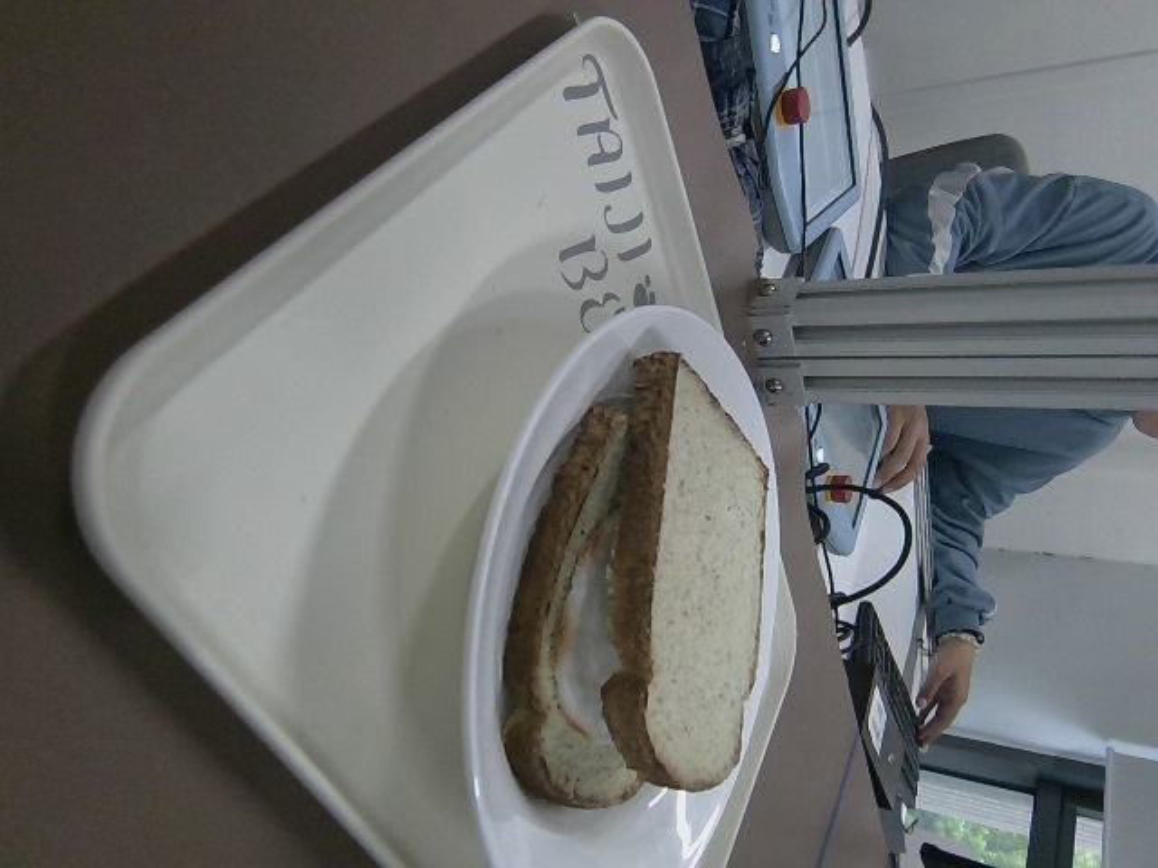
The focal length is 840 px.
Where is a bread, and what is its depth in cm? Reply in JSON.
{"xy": [690, 550], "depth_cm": 28.7}
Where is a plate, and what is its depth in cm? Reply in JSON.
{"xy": [637, 832], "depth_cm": 34.1}
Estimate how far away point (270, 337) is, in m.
0.202
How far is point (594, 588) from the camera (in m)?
0.273
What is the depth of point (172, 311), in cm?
18.2
